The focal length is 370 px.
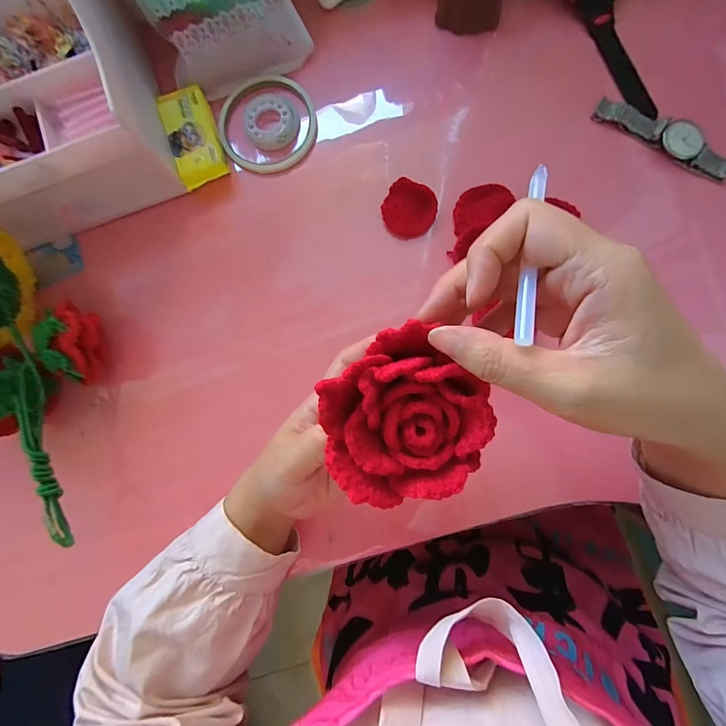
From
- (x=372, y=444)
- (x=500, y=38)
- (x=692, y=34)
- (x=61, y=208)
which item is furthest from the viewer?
(x=500, y=38)

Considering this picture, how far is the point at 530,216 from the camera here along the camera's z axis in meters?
0.14

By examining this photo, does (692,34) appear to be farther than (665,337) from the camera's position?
Yes

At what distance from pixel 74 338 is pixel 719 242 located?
2.601ft

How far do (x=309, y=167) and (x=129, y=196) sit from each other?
20.88 inches

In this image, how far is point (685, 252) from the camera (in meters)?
0.59

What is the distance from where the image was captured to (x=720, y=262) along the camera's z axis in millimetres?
548

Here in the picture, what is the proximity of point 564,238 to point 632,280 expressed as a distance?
0.03 m

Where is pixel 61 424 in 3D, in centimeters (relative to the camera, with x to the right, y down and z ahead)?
(-27.0, 5.6, 33.1)

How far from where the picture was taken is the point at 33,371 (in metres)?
0.30

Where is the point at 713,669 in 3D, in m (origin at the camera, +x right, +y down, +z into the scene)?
(0.214, 0.187, 0.226)

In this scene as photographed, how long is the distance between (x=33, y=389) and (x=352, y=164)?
28.78 inches

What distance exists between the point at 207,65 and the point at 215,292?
517mm

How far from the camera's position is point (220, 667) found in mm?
252

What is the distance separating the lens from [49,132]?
0.900 ft

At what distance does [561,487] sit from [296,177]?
73.8cm

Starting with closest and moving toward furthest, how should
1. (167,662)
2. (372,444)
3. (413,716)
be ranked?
(372,444) < (413,716) < (167,662)

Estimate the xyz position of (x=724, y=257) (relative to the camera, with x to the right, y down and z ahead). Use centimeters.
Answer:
(52.8, -15.5, 54.0)

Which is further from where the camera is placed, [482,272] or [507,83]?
[507,83]

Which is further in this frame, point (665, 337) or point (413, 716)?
point (413, 716)

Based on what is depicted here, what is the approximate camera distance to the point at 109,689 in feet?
0.81

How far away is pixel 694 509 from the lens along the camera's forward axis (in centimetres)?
20.3

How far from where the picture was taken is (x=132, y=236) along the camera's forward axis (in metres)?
0.41
